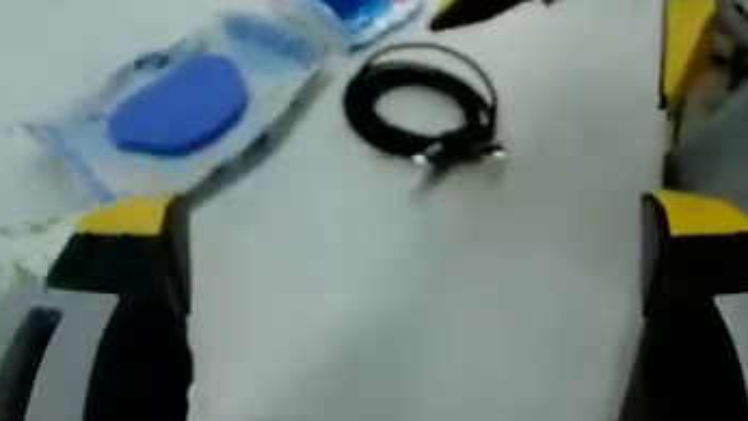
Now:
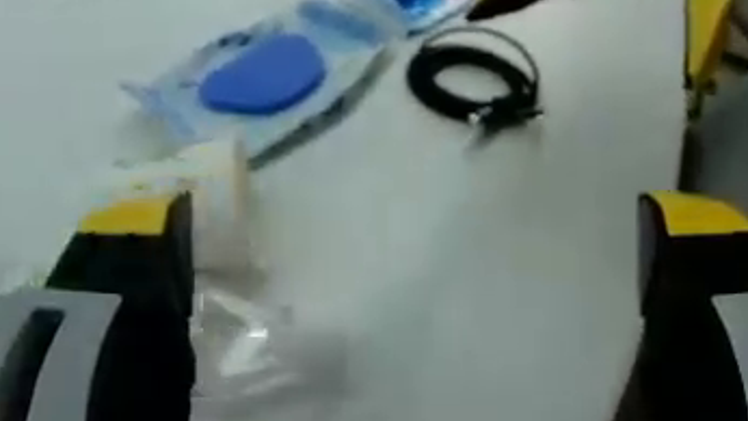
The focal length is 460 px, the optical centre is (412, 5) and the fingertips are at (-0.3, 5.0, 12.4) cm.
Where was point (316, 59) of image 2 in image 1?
[239, 84]
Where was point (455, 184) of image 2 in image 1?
[397, 234]
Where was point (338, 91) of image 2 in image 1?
[261, 125]
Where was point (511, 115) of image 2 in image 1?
[464, 151]
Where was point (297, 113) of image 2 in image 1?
[213, 153]
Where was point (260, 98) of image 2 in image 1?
[173, 135]
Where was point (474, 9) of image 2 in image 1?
[434, 20]
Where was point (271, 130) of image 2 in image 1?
[182, 175]
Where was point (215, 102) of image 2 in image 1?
[123, 141]
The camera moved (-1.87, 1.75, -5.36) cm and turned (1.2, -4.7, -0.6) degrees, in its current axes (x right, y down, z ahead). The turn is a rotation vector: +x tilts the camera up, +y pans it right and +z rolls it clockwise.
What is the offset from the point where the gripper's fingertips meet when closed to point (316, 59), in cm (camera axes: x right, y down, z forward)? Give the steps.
Match in image 1: (239, 84)
Lens distortion: too large to triangulate
Depth ≈ 36.5 cm
Right of the camera = (x - centre x) × depth / focal length = (316 - 412) × 36.5 / 460 = -7.6 cm
Down from the camera = (y - centre y) × depth / focal length = (59 - 5) × 36.5 / 460 = 4.3 cm
Offset = (right, down, depth) - fingertips = (-7.6, 4.3, 36.5) - (-0.3, 5.0, 12.4) = (-7.3, -0.7, 24.1) cm
Between the fingers? no
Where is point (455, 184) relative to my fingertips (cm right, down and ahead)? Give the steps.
Match in image 1: (397, 234)
Lens distortion: too large to triangulate
Depth ≈ 27.9 cm
Right of the camera ≈ 2.8 cm
Down from the camera ≈ 11.5 cm
Offset = (right, down, depth) - fingertips = (2.8, 11.5, 27.9) - (-0.3, 5.0, 12.4) = (3.1, 6.5, 15.5) cm
Between the fingers? no
